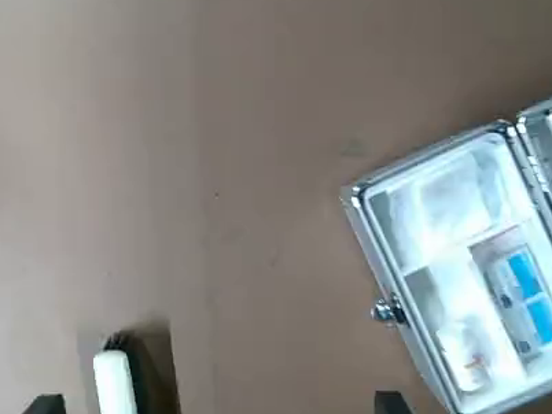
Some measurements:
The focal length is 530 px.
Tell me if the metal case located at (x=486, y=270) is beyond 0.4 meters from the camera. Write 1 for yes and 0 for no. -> 1
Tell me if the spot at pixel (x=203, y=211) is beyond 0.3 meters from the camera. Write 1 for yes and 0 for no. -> 1
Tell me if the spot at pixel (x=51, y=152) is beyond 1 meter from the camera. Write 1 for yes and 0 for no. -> 0
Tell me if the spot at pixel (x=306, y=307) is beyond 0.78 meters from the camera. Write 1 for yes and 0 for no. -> 0
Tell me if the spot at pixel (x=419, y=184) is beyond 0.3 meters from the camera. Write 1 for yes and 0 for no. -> 1
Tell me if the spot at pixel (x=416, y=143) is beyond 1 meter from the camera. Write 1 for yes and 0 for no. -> 0
